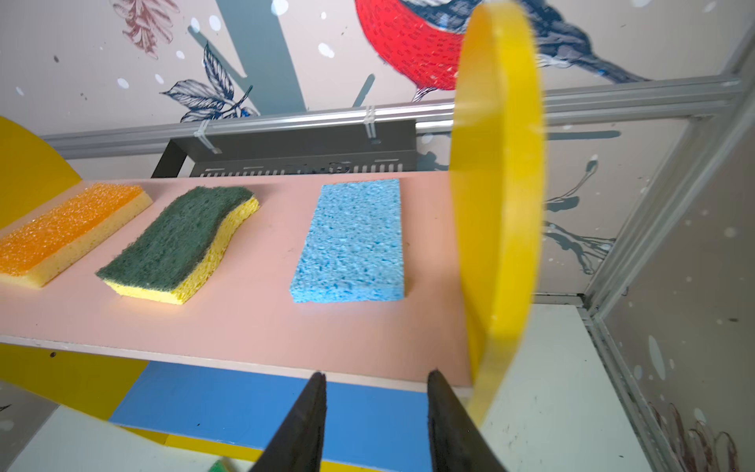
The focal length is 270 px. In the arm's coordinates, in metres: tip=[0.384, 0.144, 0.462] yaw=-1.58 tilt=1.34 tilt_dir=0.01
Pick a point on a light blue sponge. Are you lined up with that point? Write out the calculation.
Light blue sponge: at (350, 268)
Spot straight below the gripper: (383, 429)
Error right in the picture ≈ -0.019 m
Error up in the picture ≈ 0.083 m
Picture right, in the arm's axes = (cos(yaw), sin(yaw)) = (cos(-1.58), sin(-1.58)) = (-0.009, -1.000)
Picture up, in the arm's axes = (-sin(yaw), cos(yaw)) = (1.000, -0.009)
Move = error right · picture right + error up · picture up = -0.019 · (-0.009, -1.000) + 0.083 · (1.000, -0.009) = (0.083, 0.018) m
Target = tip + move = (0.384, 0.144) + (0.083, 0.018) = (0.467, 0.162) m
Distance to move = √(0.083² + 0.018²) = 0.085 m
Lined up (within 0.02 m)? 0.085 ≥ 0.02, so no
